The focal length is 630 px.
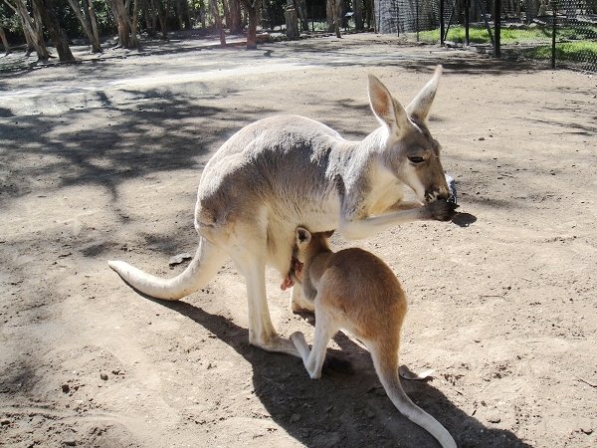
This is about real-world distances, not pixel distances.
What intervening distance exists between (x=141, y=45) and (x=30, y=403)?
2328 cm

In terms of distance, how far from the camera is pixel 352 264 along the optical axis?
263 centimetres

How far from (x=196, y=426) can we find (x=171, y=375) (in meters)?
0.41

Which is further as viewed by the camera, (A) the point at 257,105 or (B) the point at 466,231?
(A) the point at 257,105

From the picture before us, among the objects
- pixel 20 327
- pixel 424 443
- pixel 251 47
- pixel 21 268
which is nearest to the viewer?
pixel 424 443

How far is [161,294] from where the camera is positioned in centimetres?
358

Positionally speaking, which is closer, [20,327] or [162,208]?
[20,327]

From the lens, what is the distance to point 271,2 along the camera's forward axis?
31641 mm

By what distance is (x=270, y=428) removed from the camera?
2580mm

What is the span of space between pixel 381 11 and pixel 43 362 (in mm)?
23571

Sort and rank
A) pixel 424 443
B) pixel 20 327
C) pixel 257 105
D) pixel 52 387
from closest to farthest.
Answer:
pixel 424 443 → pixel 52 387 → pixel 20 327 → pixel 257 105

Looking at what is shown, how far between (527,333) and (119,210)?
10.9ft

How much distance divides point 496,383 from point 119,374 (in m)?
1.71

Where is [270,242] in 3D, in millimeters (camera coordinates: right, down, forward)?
(-138, 90, 3068)

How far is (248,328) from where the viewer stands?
11.0ft

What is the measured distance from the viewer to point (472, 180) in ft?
17.4

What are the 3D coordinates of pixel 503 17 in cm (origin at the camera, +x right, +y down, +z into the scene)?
(822, -826, 2520)

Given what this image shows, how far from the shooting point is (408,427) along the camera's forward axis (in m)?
2.46

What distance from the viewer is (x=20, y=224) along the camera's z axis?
192 inches

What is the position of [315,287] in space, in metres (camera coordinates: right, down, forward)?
(0.08, 0.30, 2.95)

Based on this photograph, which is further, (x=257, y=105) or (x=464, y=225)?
(x=257, y=105)

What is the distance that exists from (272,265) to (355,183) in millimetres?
679

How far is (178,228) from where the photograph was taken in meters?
4.67
